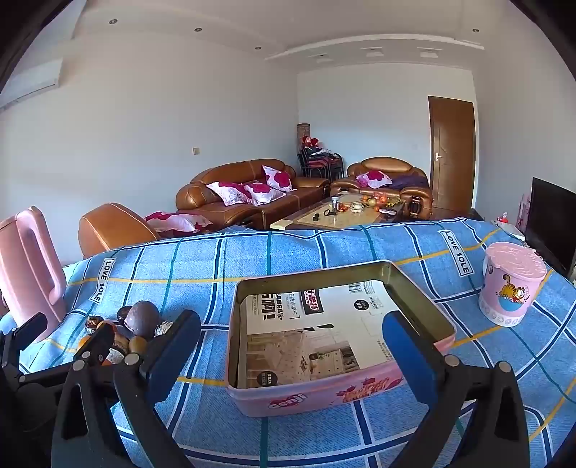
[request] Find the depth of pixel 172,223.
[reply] About 127.1 cm from the camera.
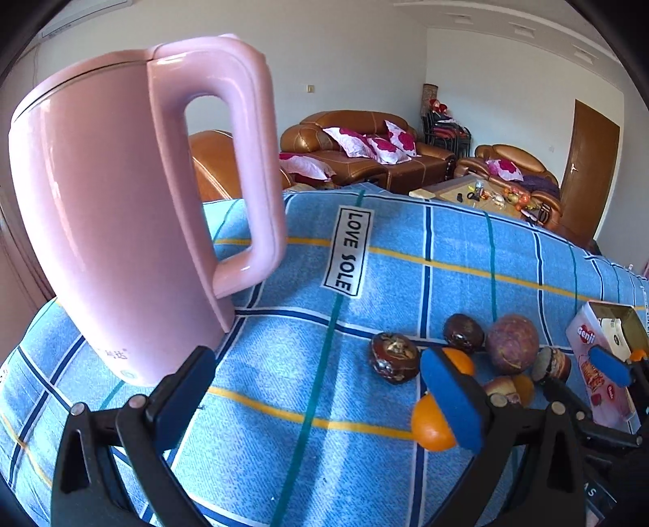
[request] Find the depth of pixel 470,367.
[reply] About 13.6 cm from the camera.
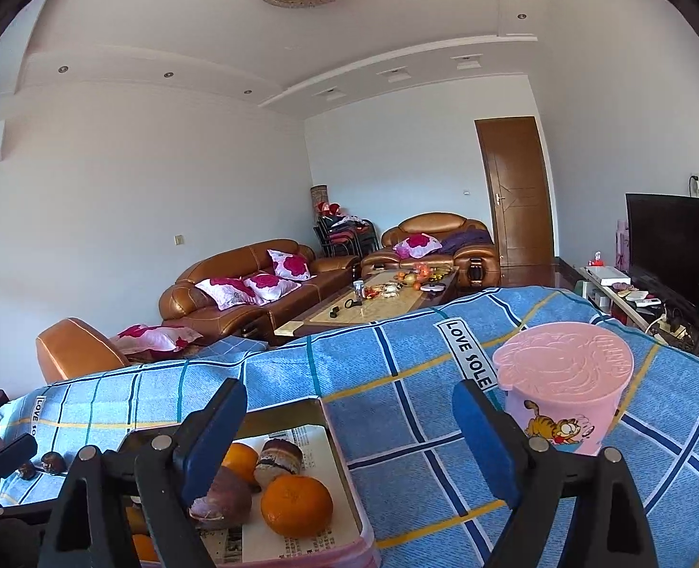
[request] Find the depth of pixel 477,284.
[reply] About 284.1 cm from the camera.
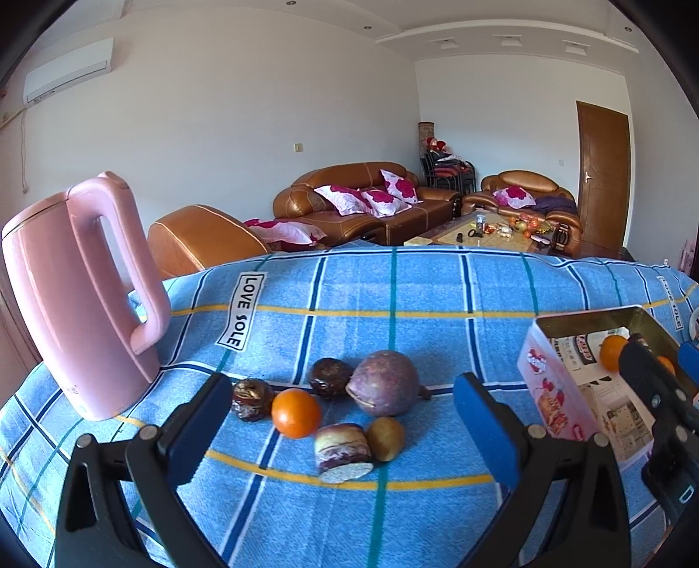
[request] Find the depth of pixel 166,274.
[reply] About 115.5 cm from the camera.
